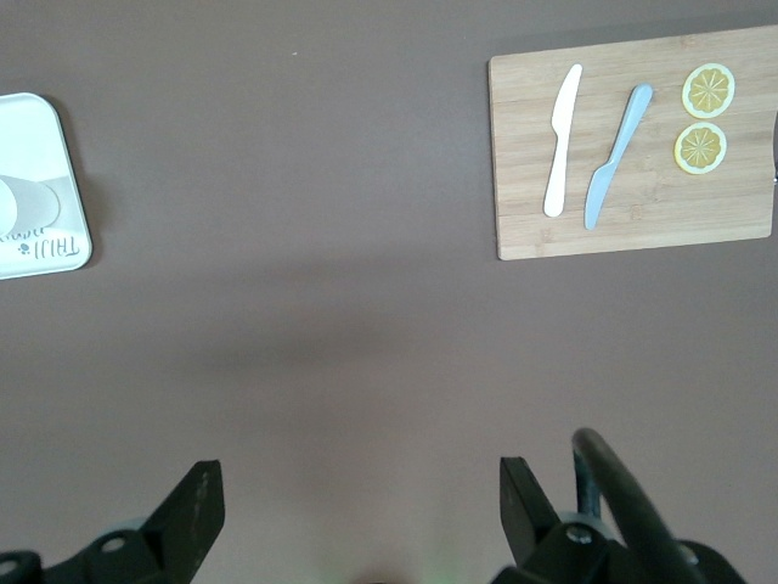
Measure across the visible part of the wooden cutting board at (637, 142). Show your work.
Physical size: about 23.9 cm
Endpoints: (629, 41), (647, 248)
Apparent size = sqrt((647 - 629)^2 + (248 - 41)^2) = 208 px
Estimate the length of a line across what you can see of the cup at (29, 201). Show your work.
Physical size: about 5.9 cm
Endpoints: (29, 181), (29, 230)
Apparent size = 230 - 181 = 49 px
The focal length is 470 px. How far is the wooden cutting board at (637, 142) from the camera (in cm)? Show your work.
Depth = focal length * physical size / apparent size = 470 * 23.9 / 208 = 54.0 cm
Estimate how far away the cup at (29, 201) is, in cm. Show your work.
Depth = focal length * physical size / apparent size = 470 * 5.9 / 49 = 56.6 cm
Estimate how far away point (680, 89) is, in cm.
53.9
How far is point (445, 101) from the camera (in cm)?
56.1
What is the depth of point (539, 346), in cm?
61.6
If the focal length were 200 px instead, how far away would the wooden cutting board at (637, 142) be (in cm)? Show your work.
Depth = focal length * physical size / apparent size = 200 * 23.9 / 208 = 23.0 cm
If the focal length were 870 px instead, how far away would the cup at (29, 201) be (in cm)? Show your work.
Depth = focal length * physical size / apparent size = 870 * 5.9 / 49 = 104.8 cm
